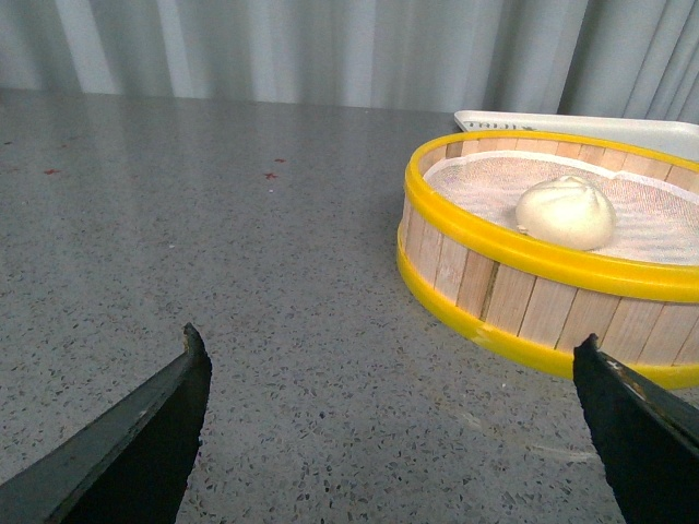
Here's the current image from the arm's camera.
### Camera-to-point (x=552, y=106) range? Report lengths in centimeters. Return JSON.
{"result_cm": 70.8}

### Taking depth into account, what's the distance between point (x=436, y=18) and point (x=552, y=106)? Report lengths in centimeters. Return JSON.
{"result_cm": 23.6}

### What is the distance between the camera and point (x=395, y=318)? Report lengths in centimeters. Return JSON.
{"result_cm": 25.2}

### I'd like the distance from the camera to point (x=576, y=296). Report lengths in centimeters. Return JSON.
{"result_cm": 19.5}

### Is point (x=145, y=15) or is point (x=523, y=338) the farther one from the camera? Return JSON.
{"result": "point (x=145, y=15)"}

### Now determine: point (x=436, y=18) or point (x=277, y=205), which is farther from the camera? Return JSON.
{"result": "point (x=436, y=18)"}

